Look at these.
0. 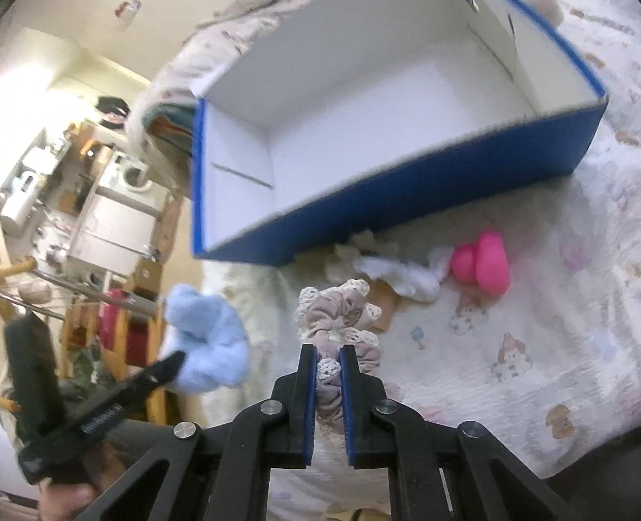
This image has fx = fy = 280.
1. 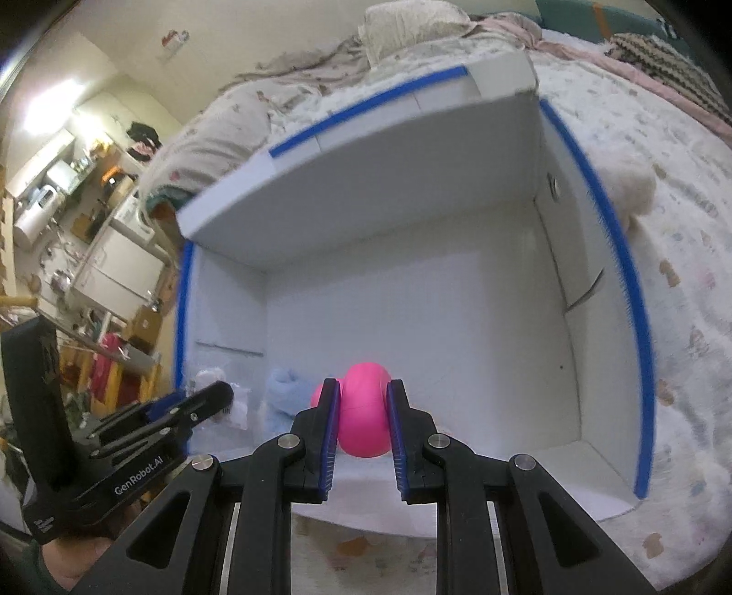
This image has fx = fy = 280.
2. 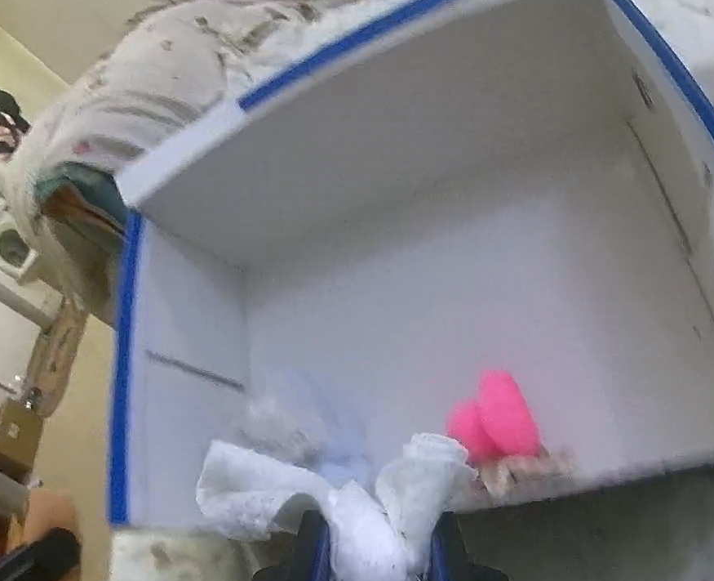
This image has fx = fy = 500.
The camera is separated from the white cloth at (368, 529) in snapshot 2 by 109 millimeters.
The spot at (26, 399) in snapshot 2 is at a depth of 2071 millimeters.
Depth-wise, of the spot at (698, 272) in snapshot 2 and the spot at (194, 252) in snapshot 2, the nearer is the spot at (698, 272) in snapshot 2.
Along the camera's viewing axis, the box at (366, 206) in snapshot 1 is 232 millimeters out.
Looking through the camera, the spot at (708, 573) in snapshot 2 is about 156 millimeters away.
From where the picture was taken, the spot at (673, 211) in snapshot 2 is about 252 millimeters away.
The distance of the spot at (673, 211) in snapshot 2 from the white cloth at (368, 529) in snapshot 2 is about 256 millimeters.
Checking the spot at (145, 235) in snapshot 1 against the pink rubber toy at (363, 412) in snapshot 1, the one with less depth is the pink rubber toy at (363, 412) in snapshot 1.
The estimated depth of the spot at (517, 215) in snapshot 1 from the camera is 216 millimeters.
